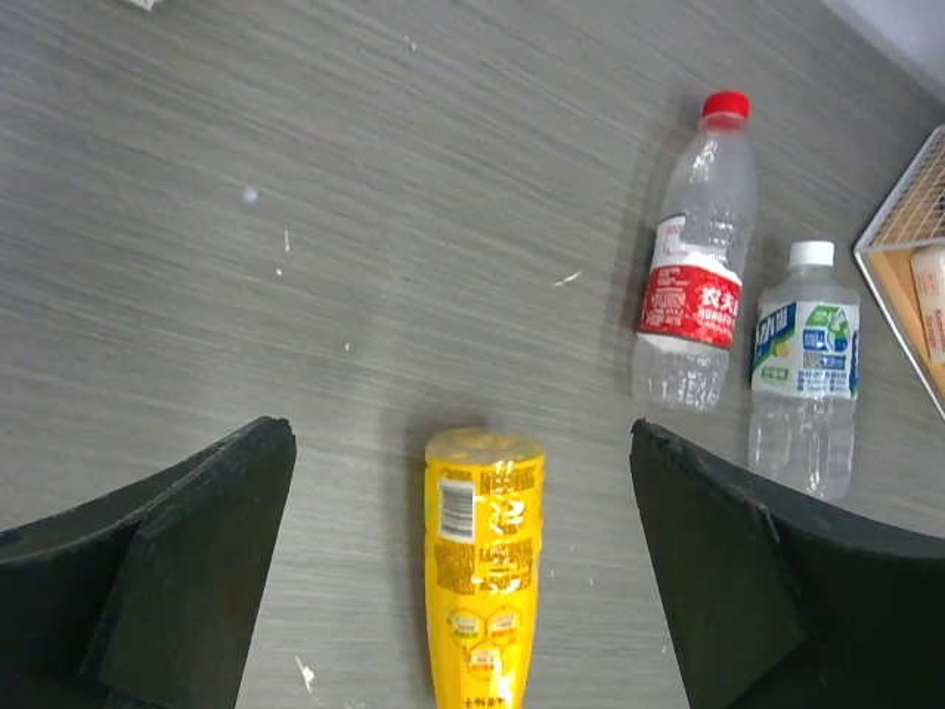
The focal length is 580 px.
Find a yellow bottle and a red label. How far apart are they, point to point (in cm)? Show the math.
Yellow bottle: at (483, 476), depth: about 30.1 cm
Red label: at (690, 303), depth: about 37.9 cm
Difference across the image: about 16.8 cm
Depth difference = 37.9 - 30.1 = 7.8 cm
Straight-line distance = sqrt(difference across the image^2 + depth difference^2) = sqrt(16.8^2 + 7.8^2) = 18.5 cm
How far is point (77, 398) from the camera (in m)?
0.28
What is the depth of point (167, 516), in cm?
8.7
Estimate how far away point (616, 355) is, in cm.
42.0
